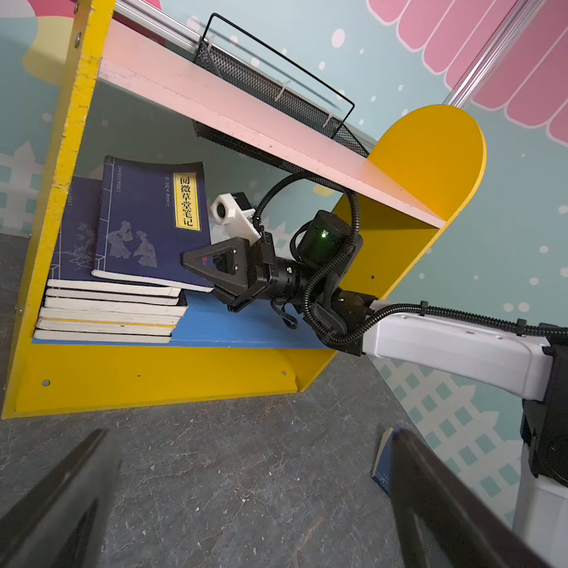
Direction to move the gripper sideways, away from the yellow label at (183, 180): right.
The move from the yellow label at (183, 180) to the book at (153, 216) in camera left/right, up/down and forward/back is 2.5 cm to the left, 5.2 cm down and 5.4 cm back.
